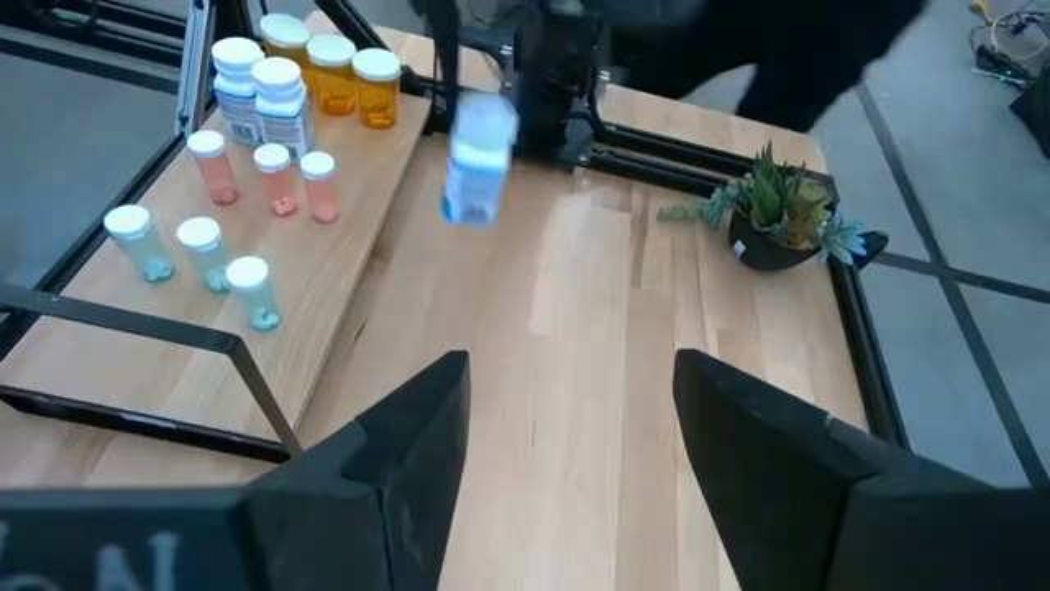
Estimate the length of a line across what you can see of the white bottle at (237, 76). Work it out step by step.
Actual span ≈ 8.8 cm
Edge pixels: (237, 38), (237, 140)
Span in pixels = 140 − 38 = 102 px
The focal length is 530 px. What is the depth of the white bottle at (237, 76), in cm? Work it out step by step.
Distance = focal length × actual span ÷ span in pixels = 530 × 8.8 ÷ 102 = 45.7 cm
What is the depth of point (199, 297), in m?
0.403
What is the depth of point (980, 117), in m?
2.789
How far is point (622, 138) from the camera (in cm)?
66.7
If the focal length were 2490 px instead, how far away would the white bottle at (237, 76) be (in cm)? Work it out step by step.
Distance = focal length × actual span ÷ span in pixels = 2490 × 8.8 ÷ 102 = 214.8 cm
